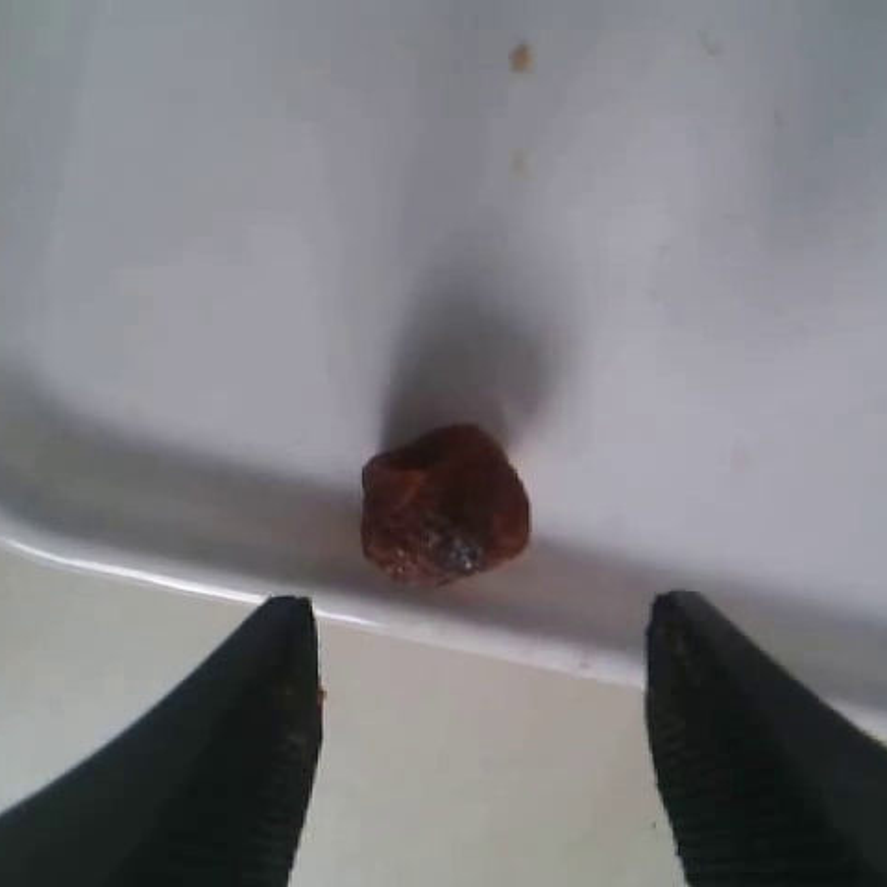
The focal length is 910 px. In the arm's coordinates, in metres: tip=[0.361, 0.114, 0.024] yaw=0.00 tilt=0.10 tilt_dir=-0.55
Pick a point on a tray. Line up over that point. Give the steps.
Tray: pixel (727, 254)
Spot straight below the gripper: (474, 589)
Offset right in the picture ≈ 0.040 m
Offset up in the picture ≈ 0.045 m
Picture right, in the arm's axes = (cos(yaw), sin(yaw)) = (cos(0.00), sin(0.00)) = (1.000, 0.000)
Picture up, in the arm's axes = (-sin(yaw), cos(yaw)) = (0.000, 1.000)
Move = offset right · picture right + offset up · picture up = 0.040 · (1.000, 0.000) + 0.045 · (0.000, 1.000) = (0.040, 0.045) m
Goal = tip + move = (0.361, 0.114) + (0.040, 0.045) = (0.401, 0.159) m
Distance to move = √(0.040² + 0.045²) = 0.060 m
Lined up to begin with (within 0.02 m)? 0.060 ≥ 0.02, so no
